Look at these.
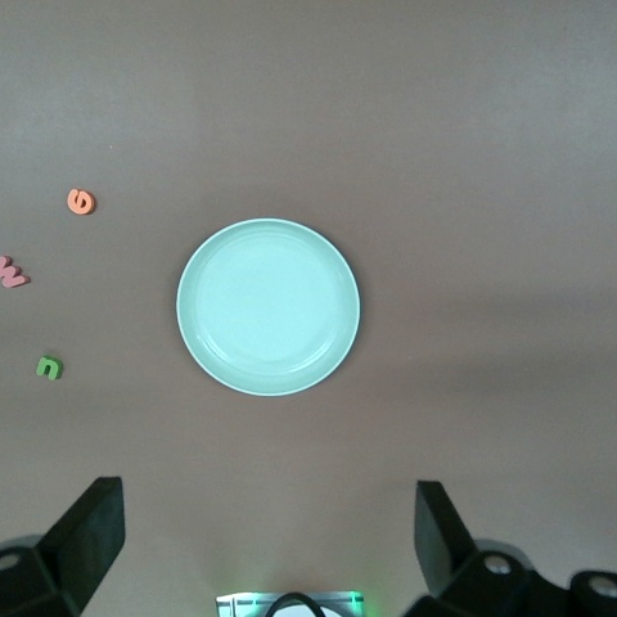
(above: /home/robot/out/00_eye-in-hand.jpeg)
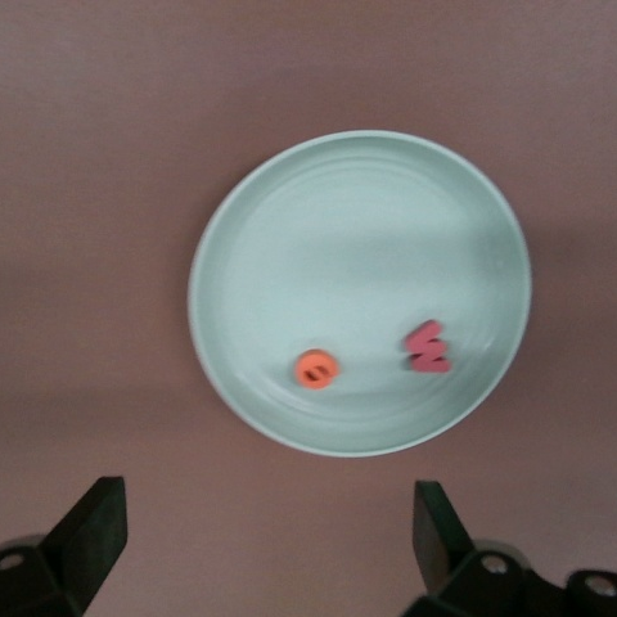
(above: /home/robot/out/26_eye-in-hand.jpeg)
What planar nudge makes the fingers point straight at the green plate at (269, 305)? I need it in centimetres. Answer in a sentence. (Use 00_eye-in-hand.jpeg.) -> Lining the jaws up with the green plate at (269, 305) requires a translation of 2.7 centimetres left and 1.9 centimetres up.
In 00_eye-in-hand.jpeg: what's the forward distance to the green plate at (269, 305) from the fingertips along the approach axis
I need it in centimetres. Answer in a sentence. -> Looking down the gripper's axis, the fingertips are behind the green plate at (269, 305) by 40.2 centimetres.
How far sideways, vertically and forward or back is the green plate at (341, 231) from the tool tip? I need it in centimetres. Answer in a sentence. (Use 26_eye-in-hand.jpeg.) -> Along the gripper's own axes, the green plate at (341, 231) is offset from the fingertips by 3.3 centimetres right, 9.0 centimetres up and 14.4 centimetres forward.
